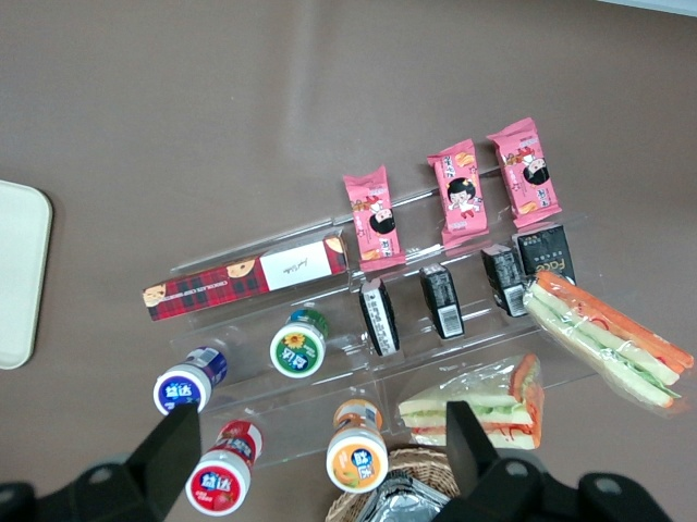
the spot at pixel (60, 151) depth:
577 mm.
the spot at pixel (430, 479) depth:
582 mm.
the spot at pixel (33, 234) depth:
587 mm.
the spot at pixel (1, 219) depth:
585 mm.
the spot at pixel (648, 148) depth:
555 mm.
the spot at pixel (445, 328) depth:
443 mm.
